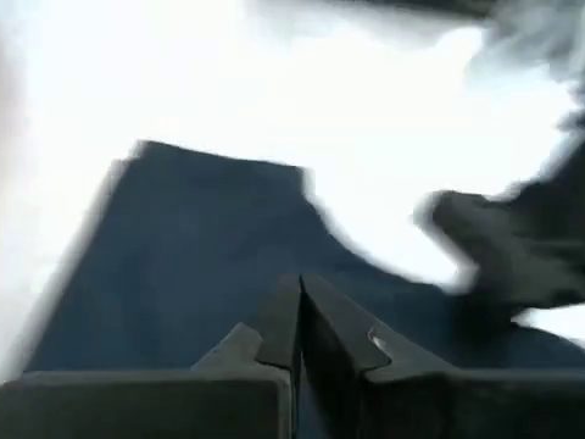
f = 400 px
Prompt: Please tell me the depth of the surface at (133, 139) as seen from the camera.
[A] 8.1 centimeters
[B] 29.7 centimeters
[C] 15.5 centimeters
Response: B

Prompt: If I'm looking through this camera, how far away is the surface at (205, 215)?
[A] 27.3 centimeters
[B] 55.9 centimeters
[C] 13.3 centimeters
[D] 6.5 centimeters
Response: A

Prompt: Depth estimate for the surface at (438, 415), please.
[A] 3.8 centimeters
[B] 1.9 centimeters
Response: A

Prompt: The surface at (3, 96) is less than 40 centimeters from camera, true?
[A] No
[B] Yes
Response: B

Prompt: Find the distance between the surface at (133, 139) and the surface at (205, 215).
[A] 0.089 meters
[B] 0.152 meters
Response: A

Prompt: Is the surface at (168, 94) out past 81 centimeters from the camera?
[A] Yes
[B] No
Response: B

